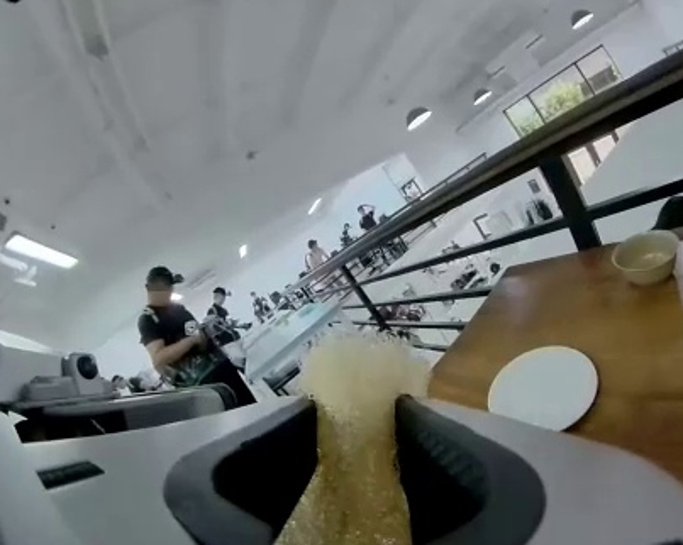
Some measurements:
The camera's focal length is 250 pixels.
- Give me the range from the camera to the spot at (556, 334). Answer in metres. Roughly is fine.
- The depth is 0.34 metres.
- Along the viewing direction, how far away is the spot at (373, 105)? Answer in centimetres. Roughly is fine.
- 422 centimetres.
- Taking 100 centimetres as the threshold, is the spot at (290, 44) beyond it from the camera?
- Yes.
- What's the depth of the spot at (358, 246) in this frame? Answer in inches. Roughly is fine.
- That's 53 inches.
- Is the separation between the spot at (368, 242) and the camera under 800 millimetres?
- No.
